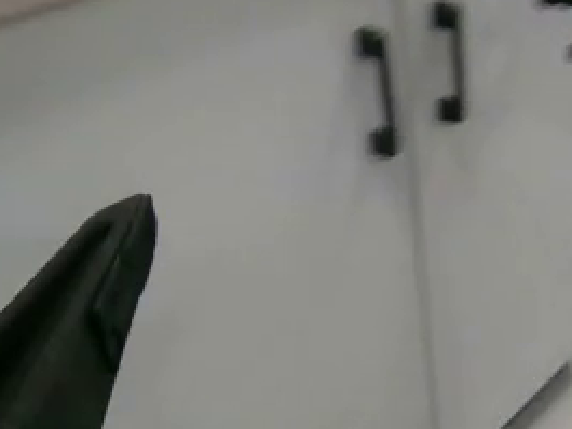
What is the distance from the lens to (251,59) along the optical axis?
471 millimetres

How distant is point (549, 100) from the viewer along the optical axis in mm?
713

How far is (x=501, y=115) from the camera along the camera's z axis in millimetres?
669

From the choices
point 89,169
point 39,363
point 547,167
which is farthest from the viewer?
point 547,167

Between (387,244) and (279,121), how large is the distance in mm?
174

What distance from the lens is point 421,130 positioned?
599 millimetres

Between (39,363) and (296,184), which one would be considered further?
(296,184)

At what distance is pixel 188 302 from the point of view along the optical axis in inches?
19.52

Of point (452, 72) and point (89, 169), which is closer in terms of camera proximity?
point (89, 169)

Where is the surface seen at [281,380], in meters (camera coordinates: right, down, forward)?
(-0.003, 0.137, 0.577)

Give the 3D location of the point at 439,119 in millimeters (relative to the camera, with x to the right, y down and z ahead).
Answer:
(134, -83, 610)

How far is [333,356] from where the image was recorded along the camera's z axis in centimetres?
61.1

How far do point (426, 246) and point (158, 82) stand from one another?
31.8 cm

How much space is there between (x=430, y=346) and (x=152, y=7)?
1.452 ft

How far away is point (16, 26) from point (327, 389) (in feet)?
1.27

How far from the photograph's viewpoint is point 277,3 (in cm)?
47.1

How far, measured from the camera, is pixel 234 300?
521mm

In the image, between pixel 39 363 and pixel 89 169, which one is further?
pixel 89 169

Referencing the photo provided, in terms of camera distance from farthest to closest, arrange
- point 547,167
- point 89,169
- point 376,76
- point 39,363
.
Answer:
point 547,167, point 376,76, point 89,169, point 39,363

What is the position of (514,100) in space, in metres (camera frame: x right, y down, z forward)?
(0.224, -0.112, 0.674)

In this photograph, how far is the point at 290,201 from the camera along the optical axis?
0.53 metres

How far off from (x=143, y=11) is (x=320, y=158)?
0.578ft

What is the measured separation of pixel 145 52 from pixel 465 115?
31.8cm
